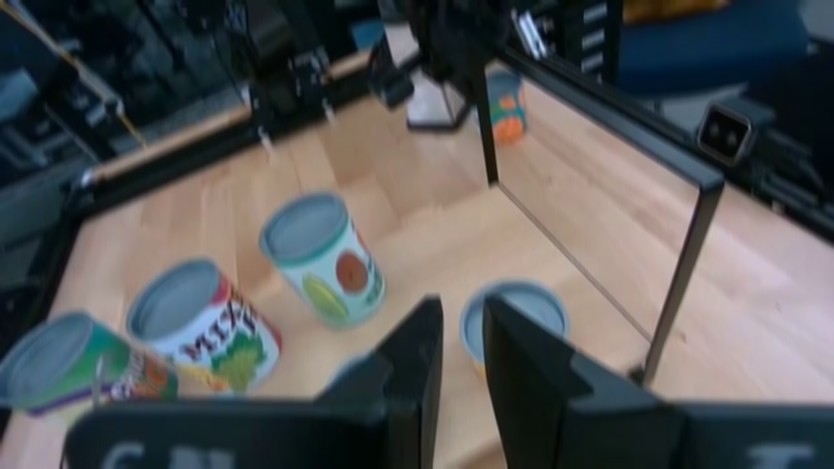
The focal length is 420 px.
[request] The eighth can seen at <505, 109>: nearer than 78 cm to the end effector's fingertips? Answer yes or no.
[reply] yes
